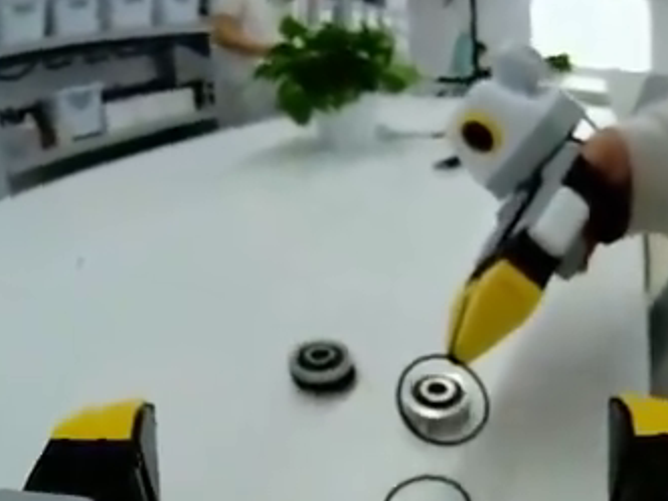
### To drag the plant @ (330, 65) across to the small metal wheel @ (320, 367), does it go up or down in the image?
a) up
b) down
b)

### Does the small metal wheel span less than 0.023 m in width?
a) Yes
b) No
b)

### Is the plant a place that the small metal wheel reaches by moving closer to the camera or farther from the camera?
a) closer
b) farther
b)

